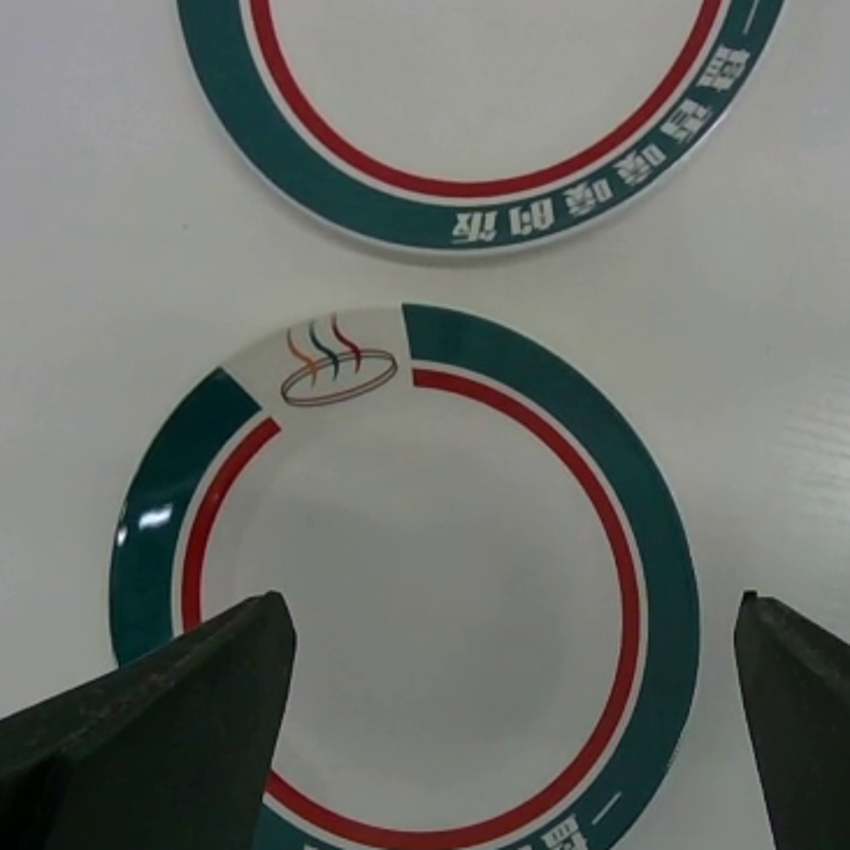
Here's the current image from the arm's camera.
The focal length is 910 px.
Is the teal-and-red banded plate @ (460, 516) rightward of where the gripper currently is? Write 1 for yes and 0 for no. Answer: 0
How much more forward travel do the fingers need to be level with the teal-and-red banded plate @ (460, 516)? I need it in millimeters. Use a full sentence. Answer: Looking down the gripper's axis, the fingertips are behind the teal-and-red banded plate @ (460, 516) by 111 mm.
